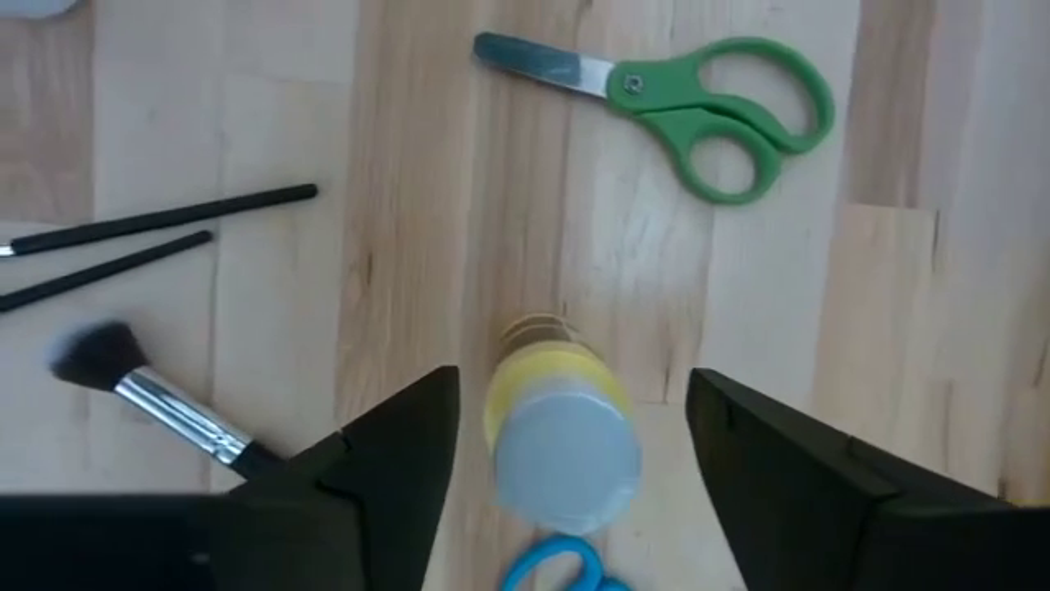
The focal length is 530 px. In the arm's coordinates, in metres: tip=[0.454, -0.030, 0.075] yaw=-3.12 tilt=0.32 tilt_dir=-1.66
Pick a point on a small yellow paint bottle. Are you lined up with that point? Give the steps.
Small yellow paint bottle: at (563, 430)
Spot straight below the gripper: (576, 387)
Gap right in the picture ≈ -0.005 m
Gap up in the picture ≈ -0.004 m
Picture right, in the arm's axes = (cos(yaw), sin(yaw)) = (cos(-3.12), sin(-3.12)) = (-1.000, -0.022)
Picture up, in the arm's axes = (-sin(yaw), cos(yaw)) = (0.022, -1.000)
Move = gap right × picture right + gap up × picture up = -0.005 × (-1.000, -0.022) + (-0.004) × (0.022, -1.000) = (0.005, 0.004) m
Goal = tip + move = (0.454, -0.030) + (0.005, 0.004) = (0.459, -0.026) m
Length of the move = √(0.005² + 0.004²) = 0.006 m
Lined up (within 0.02 m)? 0.006 < 0.02, so yes
